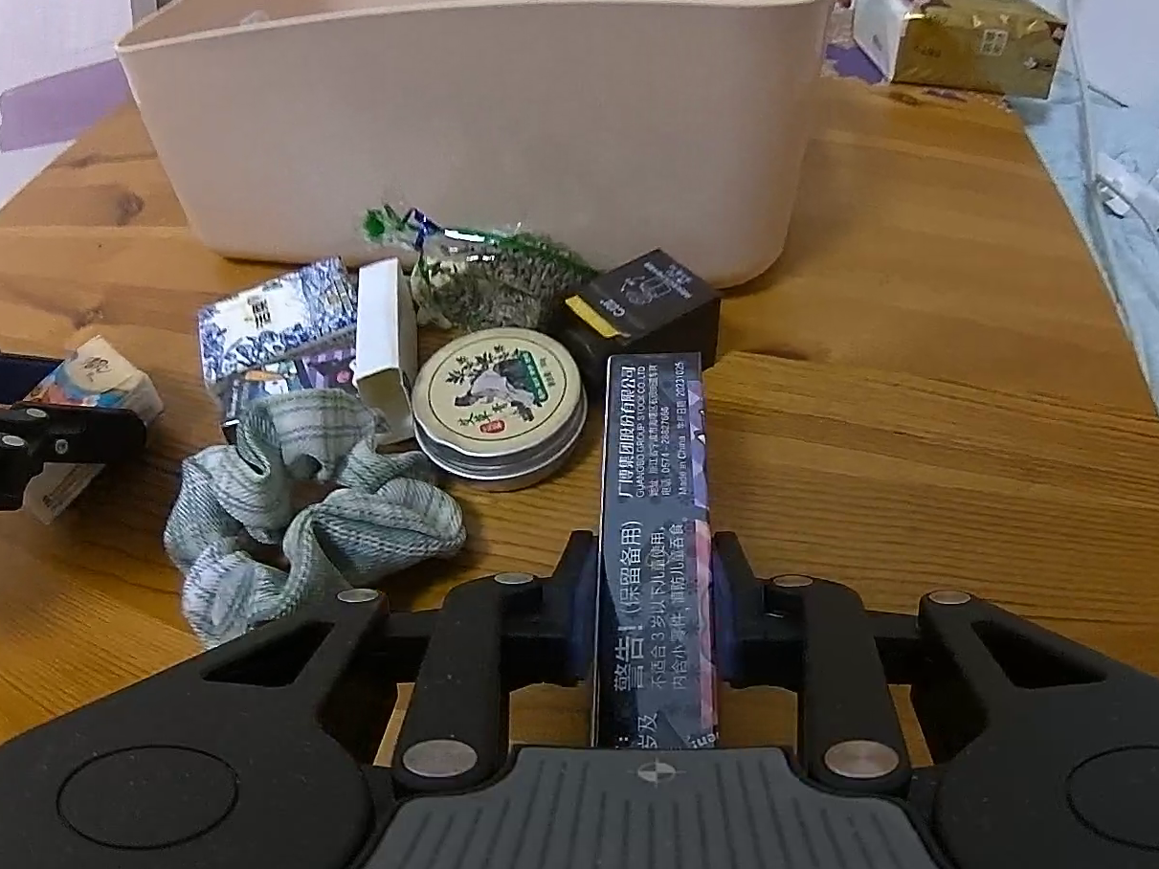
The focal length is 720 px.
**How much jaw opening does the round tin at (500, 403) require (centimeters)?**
5.0 centimeters.

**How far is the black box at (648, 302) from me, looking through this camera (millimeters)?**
223 millimeters.

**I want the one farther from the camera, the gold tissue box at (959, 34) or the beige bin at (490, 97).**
The gold tissue box.

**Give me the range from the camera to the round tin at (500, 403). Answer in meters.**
0.209 meters.

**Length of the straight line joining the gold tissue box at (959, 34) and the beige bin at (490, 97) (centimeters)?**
35.5 centimeters.

